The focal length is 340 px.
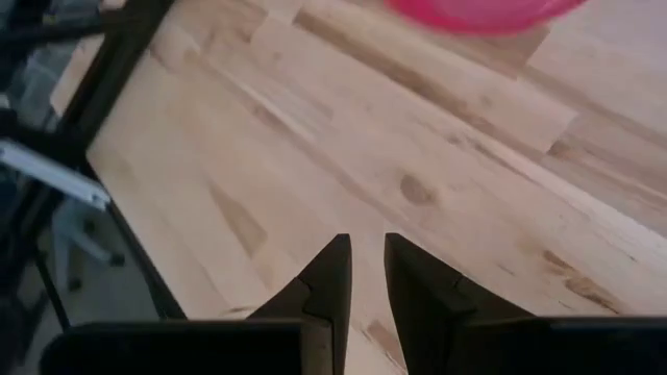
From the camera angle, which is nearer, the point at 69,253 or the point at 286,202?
the point at 286,202

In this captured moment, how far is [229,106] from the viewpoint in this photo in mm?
385

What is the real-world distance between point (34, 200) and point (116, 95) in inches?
8.41

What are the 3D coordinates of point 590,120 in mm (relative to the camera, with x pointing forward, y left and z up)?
(225, -168, 46)

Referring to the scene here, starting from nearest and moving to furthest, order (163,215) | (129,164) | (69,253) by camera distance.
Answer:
(163,215) < (129,164) < (69,253)

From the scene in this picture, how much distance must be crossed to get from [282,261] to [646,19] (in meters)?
0.325

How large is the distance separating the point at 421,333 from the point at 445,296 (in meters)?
0.014

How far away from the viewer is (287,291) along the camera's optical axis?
0.069m

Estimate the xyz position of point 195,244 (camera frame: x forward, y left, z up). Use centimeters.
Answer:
(37.4, 15.9, -6.1)

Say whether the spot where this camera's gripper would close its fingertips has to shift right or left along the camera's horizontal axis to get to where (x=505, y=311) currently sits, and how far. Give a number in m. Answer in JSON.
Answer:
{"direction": "right", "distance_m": 0.019}

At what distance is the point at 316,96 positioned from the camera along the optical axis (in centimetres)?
33.2

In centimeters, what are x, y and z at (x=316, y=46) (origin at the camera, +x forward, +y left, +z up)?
(34.3, 2.4, 14.4)

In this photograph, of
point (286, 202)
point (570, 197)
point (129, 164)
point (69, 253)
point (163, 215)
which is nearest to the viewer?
point (570, 197)

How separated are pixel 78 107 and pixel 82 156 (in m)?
0.074

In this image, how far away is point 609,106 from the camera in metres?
0.222

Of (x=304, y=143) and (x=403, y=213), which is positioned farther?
(x=304, y=143)

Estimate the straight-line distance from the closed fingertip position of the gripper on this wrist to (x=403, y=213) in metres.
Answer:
0.169

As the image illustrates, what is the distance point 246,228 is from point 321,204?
8.9 centimetres

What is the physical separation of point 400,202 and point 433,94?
0.093 metres

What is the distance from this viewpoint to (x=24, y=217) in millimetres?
528

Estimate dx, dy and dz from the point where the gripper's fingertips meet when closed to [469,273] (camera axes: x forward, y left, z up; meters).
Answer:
(0.135, -0.083, -0.042)

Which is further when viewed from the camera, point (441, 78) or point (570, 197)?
point (441, 78)

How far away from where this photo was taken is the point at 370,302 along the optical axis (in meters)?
0.273

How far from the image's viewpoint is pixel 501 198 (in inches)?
9.54

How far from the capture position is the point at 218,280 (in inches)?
13.78

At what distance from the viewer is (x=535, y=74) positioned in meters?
0.246

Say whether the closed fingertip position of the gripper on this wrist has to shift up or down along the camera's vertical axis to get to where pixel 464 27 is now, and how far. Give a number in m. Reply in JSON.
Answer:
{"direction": "up", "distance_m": 0.079}
